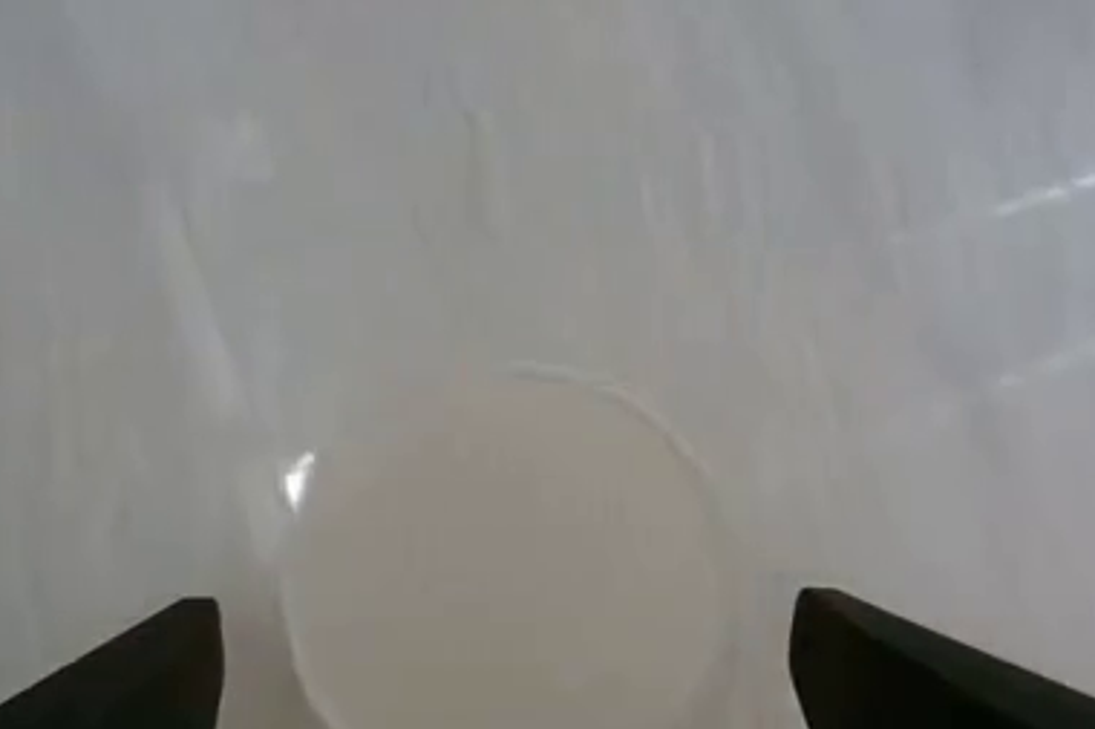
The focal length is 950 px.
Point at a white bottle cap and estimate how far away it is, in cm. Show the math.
Location: (502, 583)
Edge pixels: (280, 603), (734, 566)
Size in the image = sqrt((734 - 280)**2 + (603 - 566)**2) = 456 px
Actual size ~ 4.7 cm
Depth = focal length * actual size / size in the image = 950 * 4.7 / 456 = 9.8 cm
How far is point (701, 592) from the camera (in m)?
0.097
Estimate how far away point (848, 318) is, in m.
0.162
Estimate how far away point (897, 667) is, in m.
0.086
